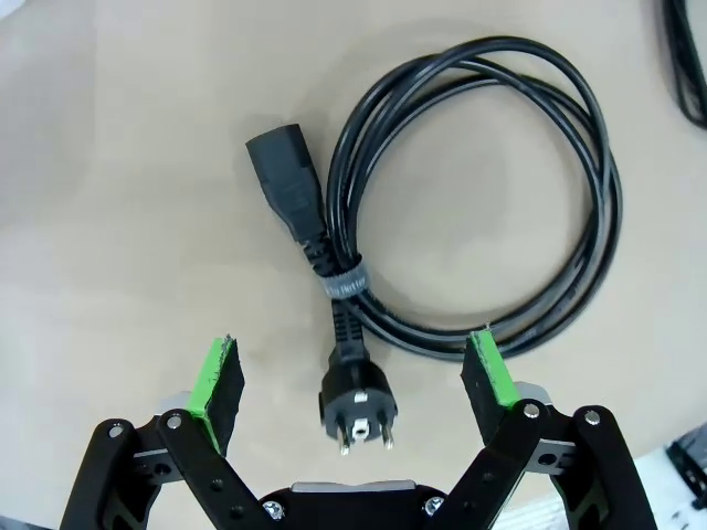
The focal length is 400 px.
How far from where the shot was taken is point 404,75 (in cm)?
14.3

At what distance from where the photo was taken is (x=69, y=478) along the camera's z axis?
0.702ft

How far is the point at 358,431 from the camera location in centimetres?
17.6

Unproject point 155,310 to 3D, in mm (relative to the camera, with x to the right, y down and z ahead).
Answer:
(-96, 19, 180)

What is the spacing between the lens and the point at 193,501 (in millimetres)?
230

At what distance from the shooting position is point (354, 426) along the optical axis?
175 mm

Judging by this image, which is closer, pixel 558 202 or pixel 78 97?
pixel 78 97

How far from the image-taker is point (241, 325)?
188 mm

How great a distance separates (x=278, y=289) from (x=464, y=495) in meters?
0.131

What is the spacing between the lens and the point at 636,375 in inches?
9.72

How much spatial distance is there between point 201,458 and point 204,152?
12.4cm

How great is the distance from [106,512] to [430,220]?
6.58 inches

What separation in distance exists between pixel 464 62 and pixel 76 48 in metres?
0.174

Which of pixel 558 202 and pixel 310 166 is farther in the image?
pixel 558 202

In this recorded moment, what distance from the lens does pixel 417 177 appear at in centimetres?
17.4

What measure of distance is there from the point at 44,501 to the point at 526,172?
1.387 feet

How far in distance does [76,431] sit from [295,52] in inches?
9.91

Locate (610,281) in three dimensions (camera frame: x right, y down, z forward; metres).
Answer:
(0.158, 0.006, 0.210)

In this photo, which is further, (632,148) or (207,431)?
(632,148)

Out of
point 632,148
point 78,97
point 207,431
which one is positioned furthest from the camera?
point 632,148

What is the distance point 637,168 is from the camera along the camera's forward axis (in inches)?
7.35

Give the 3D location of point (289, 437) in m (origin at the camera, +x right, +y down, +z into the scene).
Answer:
(-0.036, 0.096, 0.217)

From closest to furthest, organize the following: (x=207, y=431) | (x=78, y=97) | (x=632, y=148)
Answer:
(x=207, y=431) → (x=78, y=97) → (x=632, y=148)
